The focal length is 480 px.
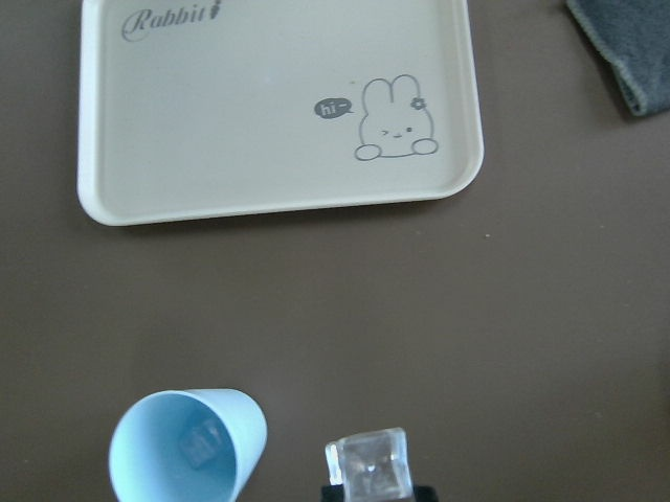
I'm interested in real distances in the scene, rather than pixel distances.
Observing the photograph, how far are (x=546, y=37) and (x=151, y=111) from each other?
0.307m

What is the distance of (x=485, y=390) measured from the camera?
32.2 cm

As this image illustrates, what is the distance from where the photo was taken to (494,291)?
1.082ft

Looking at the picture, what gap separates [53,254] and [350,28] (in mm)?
295

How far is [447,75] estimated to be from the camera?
355 millimetres

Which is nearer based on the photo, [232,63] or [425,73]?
[425,73]

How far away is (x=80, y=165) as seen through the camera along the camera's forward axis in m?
0.380

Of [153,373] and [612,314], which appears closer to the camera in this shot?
[612,314]

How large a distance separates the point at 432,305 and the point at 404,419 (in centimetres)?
7.9

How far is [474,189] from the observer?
1.121ft

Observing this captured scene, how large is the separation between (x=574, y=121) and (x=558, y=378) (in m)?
0.176

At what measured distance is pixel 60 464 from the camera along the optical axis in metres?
0.361

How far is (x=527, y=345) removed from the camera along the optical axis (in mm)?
322

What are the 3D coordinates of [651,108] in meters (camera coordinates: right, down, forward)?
(0.210, -0.094, 0.322)

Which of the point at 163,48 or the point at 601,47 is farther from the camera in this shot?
the point at 163,48

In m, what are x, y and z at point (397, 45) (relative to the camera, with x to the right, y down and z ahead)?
(0.046, -0.154, 0.365)

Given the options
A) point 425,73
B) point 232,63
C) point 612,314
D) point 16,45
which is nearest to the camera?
point 612,314

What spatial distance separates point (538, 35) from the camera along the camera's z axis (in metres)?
0.350

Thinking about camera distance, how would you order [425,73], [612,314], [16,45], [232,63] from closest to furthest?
[612,314]
[425,73]
[232,63]
[16,45]

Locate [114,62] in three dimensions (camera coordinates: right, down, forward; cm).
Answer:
(-18.4, -15.6, 40.2)

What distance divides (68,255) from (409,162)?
27.7 cm

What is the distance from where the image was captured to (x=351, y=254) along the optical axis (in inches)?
13.74

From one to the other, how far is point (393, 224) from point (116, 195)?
220 millimetres
